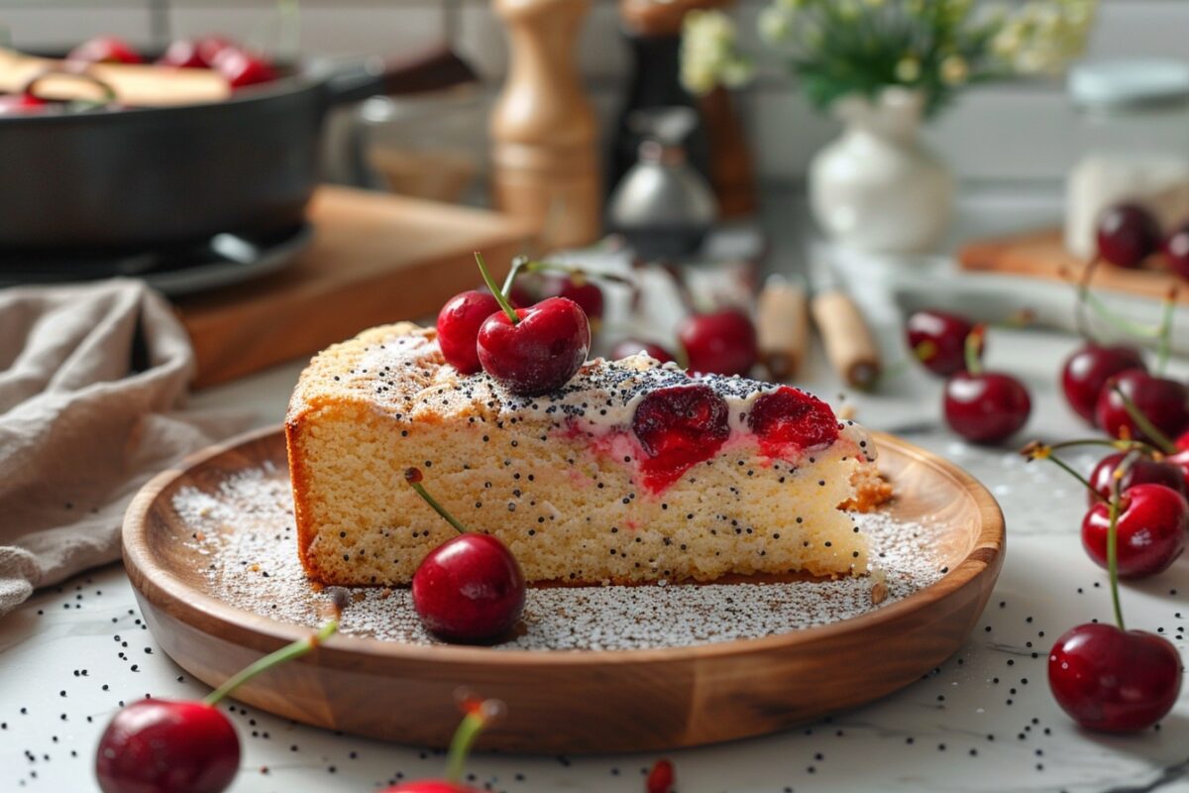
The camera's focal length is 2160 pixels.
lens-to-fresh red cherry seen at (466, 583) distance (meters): 0.46
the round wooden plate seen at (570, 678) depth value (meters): 0.43
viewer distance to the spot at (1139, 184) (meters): 0.76
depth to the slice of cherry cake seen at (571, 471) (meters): 0.51
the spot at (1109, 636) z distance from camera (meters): 0.45
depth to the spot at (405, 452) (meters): 0.51
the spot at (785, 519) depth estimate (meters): 0.51
